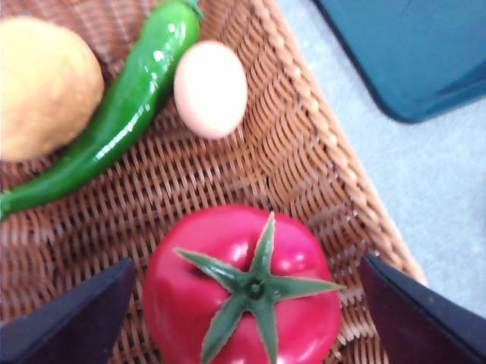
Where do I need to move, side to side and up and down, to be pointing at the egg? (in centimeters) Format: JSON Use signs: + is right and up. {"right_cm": -2.3, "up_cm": 5.2}
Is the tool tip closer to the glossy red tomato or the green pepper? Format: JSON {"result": "glossy red tomato"}
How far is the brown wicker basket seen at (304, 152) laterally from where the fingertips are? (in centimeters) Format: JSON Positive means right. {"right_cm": 2.9}
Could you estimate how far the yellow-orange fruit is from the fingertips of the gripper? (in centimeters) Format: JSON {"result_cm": 13.0}
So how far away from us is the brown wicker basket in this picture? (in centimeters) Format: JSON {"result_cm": 18.6}
